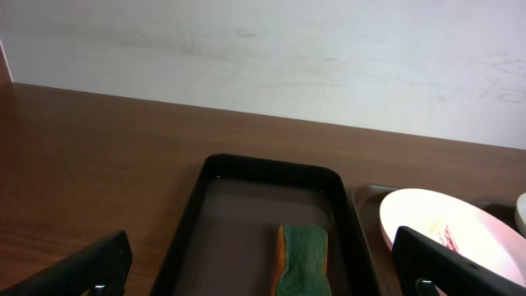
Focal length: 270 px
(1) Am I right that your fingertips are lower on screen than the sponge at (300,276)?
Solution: no
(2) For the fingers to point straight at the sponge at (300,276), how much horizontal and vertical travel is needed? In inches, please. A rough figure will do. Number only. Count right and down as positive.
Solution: [1, 5]
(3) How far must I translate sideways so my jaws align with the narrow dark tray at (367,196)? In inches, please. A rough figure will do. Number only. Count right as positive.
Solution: 6
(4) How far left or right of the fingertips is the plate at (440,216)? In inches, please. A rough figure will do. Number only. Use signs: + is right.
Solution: 10
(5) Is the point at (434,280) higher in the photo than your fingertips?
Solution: no
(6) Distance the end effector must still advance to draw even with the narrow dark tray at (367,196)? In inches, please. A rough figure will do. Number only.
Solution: 10
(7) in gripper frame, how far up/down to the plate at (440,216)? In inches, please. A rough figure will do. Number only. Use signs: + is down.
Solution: 7
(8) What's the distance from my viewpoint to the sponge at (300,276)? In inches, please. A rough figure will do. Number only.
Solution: 9
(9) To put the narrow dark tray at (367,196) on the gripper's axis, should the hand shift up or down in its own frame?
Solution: down
